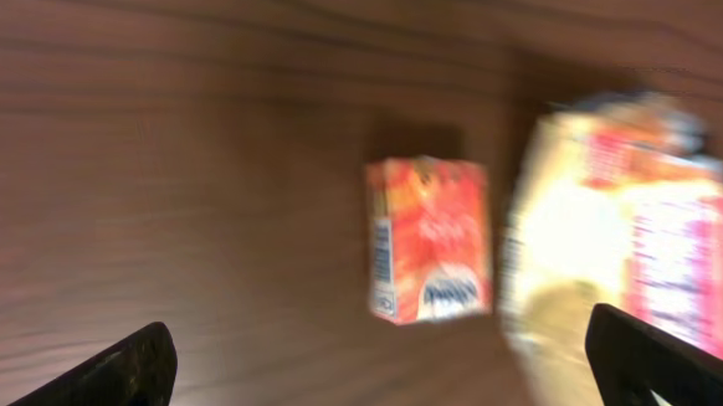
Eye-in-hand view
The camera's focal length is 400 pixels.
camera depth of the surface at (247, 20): 0.196 meters.
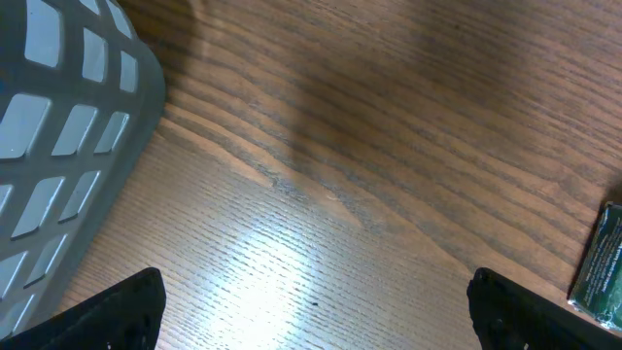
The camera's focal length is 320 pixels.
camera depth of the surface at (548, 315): 0.065 meters.
